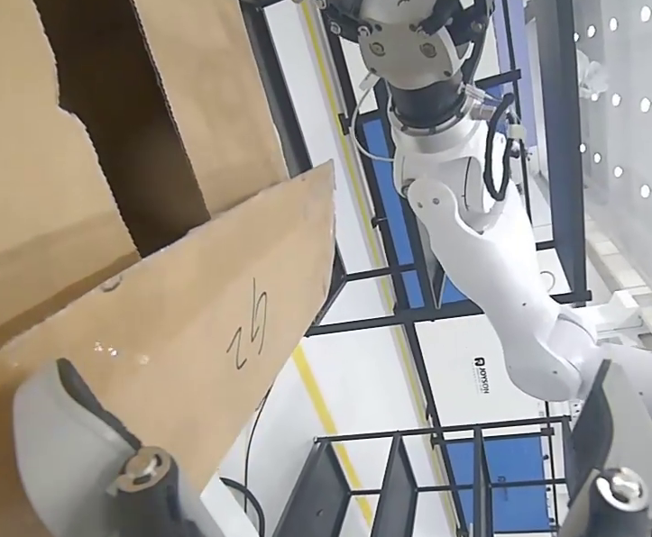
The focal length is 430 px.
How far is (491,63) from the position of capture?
8.389ft

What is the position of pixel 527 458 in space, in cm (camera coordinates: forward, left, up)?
(331.1, -171.7, -160.7)

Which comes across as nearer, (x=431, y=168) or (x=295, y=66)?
(x=431, y=168)

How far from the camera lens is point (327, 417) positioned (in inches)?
81.89

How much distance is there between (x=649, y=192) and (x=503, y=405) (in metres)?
3.699

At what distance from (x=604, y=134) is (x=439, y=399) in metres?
4.564

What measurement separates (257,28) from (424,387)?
2968 millimetres

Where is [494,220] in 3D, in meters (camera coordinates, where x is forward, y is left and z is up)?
(0.420, -0.165, 0.049)

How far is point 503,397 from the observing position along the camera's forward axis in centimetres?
332.2

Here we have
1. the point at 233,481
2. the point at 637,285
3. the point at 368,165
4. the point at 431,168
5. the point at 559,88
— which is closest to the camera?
the point at 431,168

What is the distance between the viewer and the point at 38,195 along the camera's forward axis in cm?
15.4

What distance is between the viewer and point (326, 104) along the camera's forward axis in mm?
2957

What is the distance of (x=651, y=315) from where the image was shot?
435.0 cm

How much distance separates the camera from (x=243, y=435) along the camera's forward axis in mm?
1527

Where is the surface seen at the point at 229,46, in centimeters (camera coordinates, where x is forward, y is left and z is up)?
(29.6, 5.8, 13.4)

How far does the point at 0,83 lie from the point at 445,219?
341mm

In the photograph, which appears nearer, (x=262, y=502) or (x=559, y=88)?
(x=559, y=88)

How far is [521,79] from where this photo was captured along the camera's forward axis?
8.343ft

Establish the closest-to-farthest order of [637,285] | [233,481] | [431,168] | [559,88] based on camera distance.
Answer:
1. [431,168]
2. [559,88]
3. [233,481]
4. [637,285]

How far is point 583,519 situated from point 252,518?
1.635 meters

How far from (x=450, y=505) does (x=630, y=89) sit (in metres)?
5.435

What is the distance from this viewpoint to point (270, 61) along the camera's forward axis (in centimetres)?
128.6

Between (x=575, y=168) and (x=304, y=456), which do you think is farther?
(x=304, y=456)
